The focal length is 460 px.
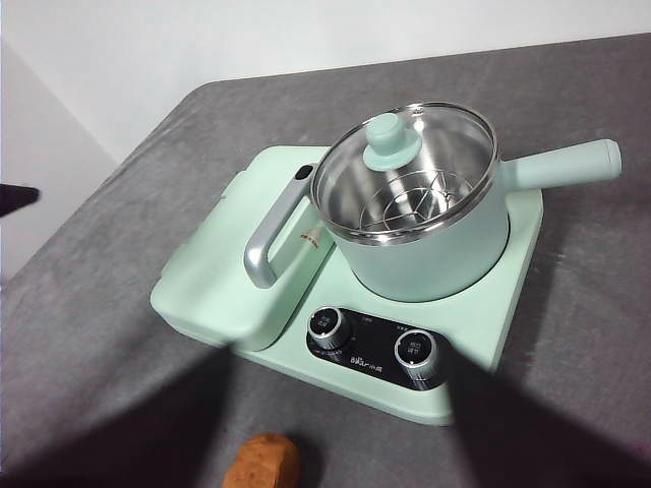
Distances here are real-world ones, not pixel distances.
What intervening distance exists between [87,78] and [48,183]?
36.9cm

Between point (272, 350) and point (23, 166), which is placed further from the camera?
point (23, 166)

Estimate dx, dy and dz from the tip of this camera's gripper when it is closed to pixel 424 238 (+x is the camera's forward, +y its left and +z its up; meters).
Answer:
(0.211, -0.065, 0.033)

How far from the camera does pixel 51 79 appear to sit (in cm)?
138.6

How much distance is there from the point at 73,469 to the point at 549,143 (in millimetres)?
566

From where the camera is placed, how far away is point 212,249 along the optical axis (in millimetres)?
500

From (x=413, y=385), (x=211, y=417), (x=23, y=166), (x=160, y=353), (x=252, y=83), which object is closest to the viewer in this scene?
(x=211, y=417)

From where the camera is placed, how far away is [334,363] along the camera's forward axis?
1.270 ft

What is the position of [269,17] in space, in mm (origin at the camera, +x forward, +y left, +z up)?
(855, 120, 418)

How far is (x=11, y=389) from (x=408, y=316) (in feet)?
1.823

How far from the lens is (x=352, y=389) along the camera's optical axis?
0.369 metres

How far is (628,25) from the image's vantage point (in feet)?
1.975

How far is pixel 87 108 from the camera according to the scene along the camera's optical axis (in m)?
1.417

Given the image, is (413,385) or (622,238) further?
(622,238)

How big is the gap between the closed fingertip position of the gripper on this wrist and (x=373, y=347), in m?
0.267

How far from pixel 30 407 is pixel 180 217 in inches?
12.72

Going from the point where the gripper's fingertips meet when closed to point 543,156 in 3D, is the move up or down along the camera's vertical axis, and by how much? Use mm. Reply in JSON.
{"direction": "up", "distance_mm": 97}

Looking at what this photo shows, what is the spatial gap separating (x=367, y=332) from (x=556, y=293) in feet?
0.572

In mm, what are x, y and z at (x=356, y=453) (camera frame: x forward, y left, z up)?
(387, -19, -178)

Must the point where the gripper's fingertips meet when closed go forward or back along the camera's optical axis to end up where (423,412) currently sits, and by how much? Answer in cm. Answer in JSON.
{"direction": "forward", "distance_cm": 21.2}

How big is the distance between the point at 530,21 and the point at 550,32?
32 millimetres

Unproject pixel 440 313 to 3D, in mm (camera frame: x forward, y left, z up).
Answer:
(379, -89, -59)

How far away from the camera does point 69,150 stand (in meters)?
1.482

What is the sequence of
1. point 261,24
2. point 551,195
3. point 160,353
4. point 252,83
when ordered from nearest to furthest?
point 551,195
point 160,353
point 261,24
point 252,83

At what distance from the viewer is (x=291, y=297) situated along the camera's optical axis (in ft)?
1.417

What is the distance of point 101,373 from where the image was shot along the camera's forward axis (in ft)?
1.858
